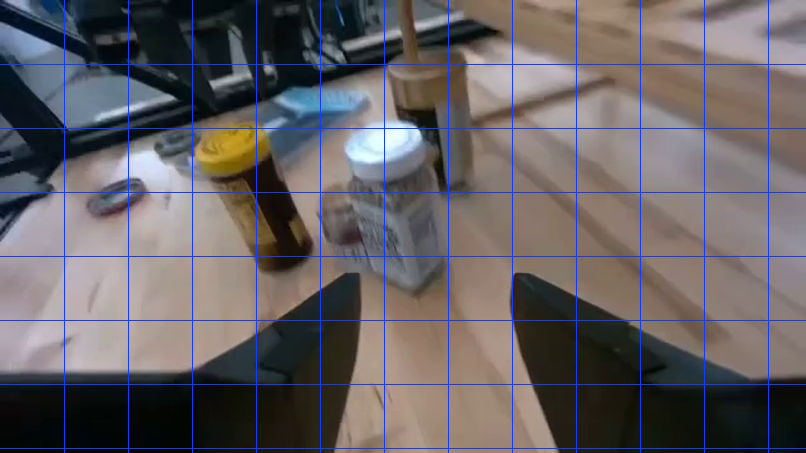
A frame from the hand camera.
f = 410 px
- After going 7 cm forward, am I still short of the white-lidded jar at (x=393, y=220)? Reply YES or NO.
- YES
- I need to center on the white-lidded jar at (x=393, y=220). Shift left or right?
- left
